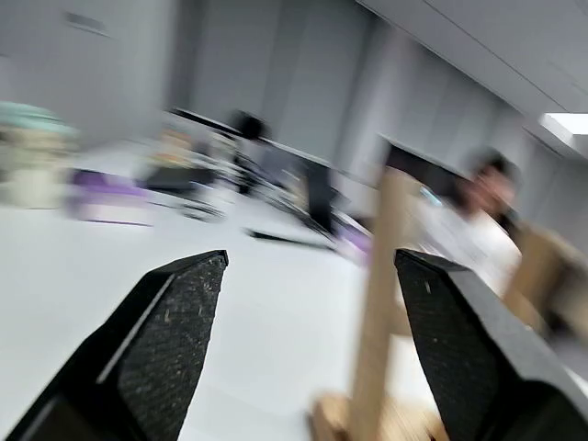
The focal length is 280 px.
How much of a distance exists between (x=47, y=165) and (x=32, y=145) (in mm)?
33

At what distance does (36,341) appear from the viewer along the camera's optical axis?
0.234 m

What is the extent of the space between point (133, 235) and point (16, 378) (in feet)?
1.014

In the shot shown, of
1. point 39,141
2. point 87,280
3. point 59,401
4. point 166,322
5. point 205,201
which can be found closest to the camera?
point 59,401

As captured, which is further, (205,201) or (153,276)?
(205,201)

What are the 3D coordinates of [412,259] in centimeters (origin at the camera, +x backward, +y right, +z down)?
(-8.6, 3.4, 0.6)

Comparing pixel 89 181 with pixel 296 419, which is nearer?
pixel 296 419

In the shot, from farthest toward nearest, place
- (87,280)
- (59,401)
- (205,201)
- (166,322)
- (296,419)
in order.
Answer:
(205,201) > (87,280) > (296,419) > (166,322) > (59,401)

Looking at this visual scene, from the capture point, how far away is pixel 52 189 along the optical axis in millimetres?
452

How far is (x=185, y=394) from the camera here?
0.235 ft

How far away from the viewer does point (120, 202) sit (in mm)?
491

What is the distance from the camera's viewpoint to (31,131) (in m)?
0.401

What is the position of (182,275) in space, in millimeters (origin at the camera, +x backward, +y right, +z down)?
(-71, -31, 9)

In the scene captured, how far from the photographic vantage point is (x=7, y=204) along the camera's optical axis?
43.0cm

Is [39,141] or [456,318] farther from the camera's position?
[39,141]

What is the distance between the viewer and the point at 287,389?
0.922 ft

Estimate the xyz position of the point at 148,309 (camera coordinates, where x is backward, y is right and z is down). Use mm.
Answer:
(-60, -34, 15)

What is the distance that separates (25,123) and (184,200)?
390 millimetres

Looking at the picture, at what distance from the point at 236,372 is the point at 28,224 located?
0.382m

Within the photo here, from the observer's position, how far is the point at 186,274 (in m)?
0.073

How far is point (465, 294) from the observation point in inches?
2.45

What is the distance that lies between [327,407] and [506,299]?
7.14 inches
